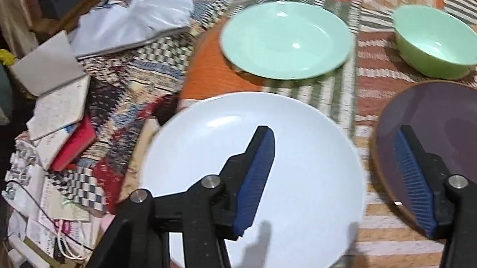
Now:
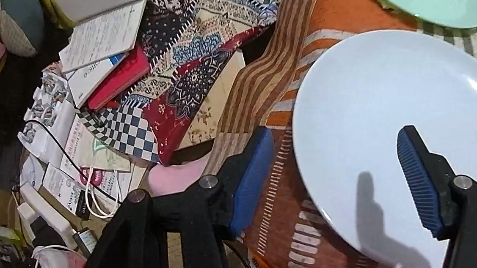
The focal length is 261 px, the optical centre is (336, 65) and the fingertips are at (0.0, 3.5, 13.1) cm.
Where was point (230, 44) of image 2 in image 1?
[143, 113]
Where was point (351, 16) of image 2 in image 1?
[205, 84]
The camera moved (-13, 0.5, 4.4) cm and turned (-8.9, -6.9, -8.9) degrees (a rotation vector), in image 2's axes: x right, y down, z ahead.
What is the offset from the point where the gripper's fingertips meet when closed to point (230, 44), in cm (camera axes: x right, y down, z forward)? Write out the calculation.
In image 1: (143, 113)
Lens distortion: too large to triangulate
Estimated depth: about 32.0 cm
Right of the camera: about -13.8 cm
Down from the camera: about -2.8 cm
Offset = (right, down, depth) - fingertips = (-13.8, -2.8, 32.0) - (0.0, 3.5, 13.1) = (-13.8, -6.3, 18.9) cm
Is that point where the fingertips would close? no
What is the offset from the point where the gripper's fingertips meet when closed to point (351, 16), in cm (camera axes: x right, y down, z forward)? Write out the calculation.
In image 1: (205, 84)
Lens distortion: too large to triangulate
Estimated depth: about 25.0 cm
Right of the camera = (x - centre x) * depth / focal length = (351 - 336) * 25.0 / 261 = 1.4 cm
Down from the camera = (y - centre y) * depth / focal length = (16 - 65) * 25.0 / 261 = -4.7 cm
Offset = (right, down, depth) - fingertips = (1.4, -4.7, 25.0) - (0.0, 3.5, 13.1) = (1.4, -8.2, 11.9) cm
Is that point where the fingertips would close? no
